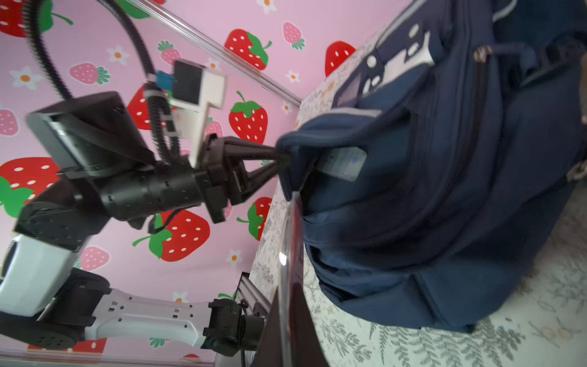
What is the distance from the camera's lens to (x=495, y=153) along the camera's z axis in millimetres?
153

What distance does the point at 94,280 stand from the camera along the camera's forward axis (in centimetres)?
36.7

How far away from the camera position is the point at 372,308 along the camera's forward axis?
8.33 inches

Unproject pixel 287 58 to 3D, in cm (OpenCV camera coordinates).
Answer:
(-1.1, -42.1, 77.2)

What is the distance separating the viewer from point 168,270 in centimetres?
68.3

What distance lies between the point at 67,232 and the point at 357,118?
315 mm

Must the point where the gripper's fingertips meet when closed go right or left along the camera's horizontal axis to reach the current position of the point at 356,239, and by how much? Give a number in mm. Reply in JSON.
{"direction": "right", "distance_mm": 67}

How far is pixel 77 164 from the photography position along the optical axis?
197 millimetres

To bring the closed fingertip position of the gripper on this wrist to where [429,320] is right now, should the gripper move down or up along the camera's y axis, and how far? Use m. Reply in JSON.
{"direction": "down", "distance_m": 0.067}

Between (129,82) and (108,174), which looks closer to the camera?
(108,174)

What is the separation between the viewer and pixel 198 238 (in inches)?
28.84

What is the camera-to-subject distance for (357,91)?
39.2 cm

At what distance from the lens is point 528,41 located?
0.616 ft

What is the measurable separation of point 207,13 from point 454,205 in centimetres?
87.7

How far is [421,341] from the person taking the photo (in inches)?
8.87

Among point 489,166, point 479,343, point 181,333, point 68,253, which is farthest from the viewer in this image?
point 181,333

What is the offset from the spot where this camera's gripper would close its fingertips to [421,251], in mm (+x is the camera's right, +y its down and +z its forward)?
(109, 6, 75)

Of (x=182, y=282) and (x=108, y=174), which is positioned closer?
(x=108, y=174)

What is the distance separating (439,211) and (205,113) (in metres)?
0.219

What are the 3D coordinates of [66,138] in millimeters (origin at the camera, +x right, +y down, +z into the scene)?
(-194, -33, 178)

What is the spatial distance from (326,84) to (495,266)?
0.690 metres

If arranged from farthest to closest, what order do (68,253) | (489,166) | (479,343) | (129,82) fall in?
(129,82), (68,253), (479,343), (489,166)

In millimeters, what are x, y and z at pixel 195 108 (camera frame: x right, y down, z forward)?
(-88, -62, 192)

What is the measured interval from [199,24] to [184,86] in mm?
769

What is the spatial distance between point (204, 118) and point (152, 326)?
0.387m

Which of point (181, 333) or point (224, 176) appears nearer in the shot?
point (224, 176)

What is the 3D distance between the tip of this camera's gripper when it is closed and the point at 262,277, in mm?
585
